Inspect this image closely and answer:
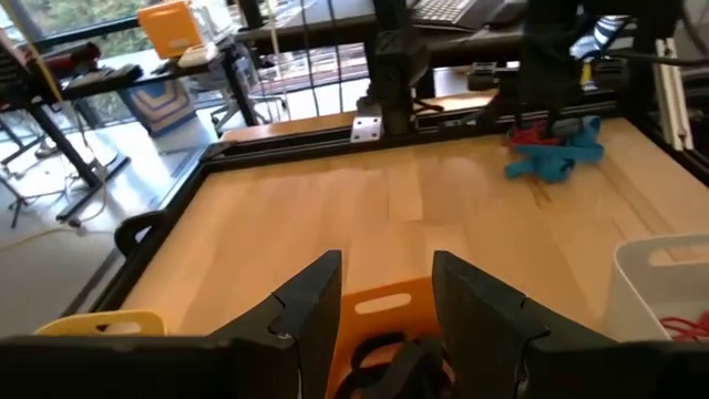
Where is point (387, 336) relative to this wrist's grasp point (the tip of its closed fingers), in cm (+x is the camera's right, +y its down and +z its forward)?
(1.5, 9.3, 19.3)

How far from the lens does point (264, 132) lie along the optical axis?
2.431 feet

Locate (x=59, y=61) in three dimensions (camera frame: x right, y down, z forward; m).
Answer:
(-1.665, -0.790, 1.980)

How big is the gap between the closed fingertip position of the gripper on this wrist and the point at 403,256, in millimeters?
314

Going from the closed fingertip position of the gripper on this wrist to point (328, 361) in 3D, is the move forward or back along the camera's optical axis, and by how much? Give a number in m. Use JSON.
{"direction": "back", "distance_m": 0.024}

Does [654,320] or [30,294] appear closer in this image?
[654,320]

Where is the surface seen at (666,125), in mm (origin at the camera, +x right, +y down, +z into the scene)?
(417, -104, 479)

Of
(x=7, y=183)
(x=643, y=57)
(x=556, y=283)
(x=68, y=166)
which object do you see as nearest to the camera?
(x=556, y=283)

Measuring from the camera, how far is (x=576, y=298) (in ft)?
1.097

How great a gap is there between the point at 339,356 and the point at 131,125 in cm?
388.5

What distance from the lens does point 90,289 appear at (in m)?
1.788

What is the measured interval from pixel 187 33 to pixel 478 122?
180.5cm

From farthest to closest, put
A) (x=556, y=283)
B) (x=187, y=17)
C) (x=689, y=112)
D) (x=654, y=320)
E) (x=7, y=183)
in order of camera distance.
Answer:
(x=7, y=183), (x=187, y=17), (x=689, y=112), (x=556, y=283), (x=654, y=320)

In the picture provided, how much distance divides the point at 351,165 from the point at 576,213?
32.7 centimetres

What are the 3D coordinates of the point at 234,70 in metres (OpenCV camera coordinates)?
(-0.706, -0.759, 2.043)

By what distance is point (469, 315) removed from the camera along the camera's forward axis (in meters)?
0.079

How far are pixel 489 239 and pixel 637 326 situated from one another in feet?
0.576

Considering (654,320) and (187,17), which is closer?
(654,320)

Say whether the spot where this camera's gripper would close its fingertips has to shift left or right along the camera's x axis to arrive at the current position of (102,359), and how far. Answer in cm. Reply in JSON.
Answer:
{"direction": "left", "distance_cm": 3.5}

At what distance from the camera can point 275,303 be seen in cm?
7.0

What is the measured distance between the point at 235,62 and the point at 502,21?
1.664 metres

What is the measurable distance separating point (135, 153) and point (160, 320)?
322.4cm

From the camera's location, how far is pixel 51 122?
2.275m

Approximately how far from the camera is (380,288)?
292mm

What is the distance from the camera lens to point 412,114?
59.6 centimetres

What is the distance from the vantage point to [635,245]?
0.904 ft

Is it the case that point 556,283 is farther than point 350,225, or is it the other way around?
point 350,225
